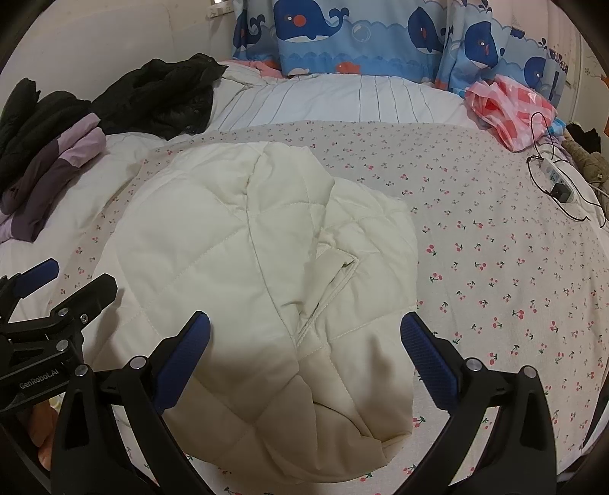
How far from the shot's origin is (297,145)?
1.631 ft

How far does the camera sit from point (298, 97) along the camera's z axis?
25.50 inches

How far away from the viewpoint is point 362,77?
717 mm

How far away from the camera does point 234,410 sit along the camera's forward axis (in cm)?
10.8

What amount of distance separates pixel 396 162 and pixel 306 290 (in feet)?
1.182

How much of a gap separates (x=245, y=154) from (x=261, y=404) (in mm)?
208

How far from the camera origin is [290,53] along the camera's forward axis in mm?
712

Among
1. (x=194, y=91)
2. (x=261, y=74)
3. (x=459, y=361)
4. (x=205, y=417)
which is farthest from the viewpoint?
(x=261, y=74)

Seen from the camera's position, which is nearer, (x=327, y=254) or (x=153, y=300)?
(x=153, y=300)

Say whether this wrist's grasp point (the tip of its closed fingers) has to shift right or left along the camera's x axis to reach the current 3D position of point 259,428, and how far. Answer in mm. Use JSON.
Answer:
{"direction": "left", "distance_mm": 25}

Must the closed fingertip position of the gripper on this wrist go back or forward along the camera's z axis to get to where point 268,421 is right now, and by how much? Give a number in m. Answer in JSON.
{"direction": "back", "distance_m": 0.025}

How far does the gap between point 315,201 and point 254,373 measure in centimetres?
14.0

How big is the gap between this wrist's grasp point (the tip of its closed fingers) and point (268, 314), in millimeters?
27

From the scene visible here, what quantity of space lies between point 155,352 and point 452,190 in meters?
0.459

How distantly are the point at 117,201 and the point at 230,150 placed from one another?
15.54 inches

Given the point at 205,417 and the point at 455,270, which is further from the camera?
the point at 455,270

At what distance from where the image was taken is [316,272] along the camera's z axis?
182 millimetres

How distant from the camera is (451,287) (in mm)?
244

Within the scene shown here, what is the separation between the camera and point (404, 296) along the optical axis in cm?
18.9

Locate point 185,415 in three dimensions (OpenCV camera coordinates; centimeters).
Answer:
(-6.6, 9.5, 9.5)

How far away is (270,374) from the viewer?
122 millimetres

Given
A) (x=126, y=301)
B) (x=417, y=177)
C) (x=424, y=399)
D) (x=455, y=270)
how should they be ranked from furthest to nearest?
(x=417, y=177)
(x=455, y=270)
(x=424, y=399)
(x=126, y=301)

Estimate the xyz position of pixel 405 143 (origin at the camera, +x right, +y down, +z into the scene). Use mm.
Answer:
(236, -237, 459)

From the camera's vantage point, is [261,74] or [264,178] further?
[261,74]

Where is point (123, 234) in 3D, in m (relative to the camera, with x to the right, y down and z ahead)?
(-0.156, -0.012, 0.162)

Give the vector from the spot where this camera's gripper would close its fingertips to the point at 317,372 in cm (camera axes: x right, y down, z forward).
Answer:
(1.0, 4.6, 1.1)

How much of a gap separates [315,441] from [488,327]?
0.238 m
